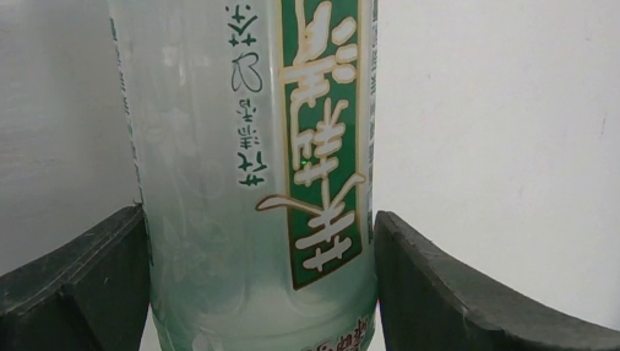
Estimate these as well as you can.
Does the surface at (163, 59) fall at a range of less than 6.6 centimeters from the camera? no
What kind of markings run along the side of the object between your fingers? East Asian characters
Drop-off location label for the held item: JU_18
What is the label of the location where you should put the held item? JU_18
Could you estimate how far the bottle at (257, 104) is from the camera? No need to be exact. Use a full sentence. In this image, the depth of the bottle at (257, 104) is roughly 10 centimeters.
Depth order question: does the surface at (528, 21) come after the surface at (419, 102) going away from the camera? yes
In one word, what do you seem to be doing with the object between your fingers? Grasping
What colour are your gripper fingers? Black
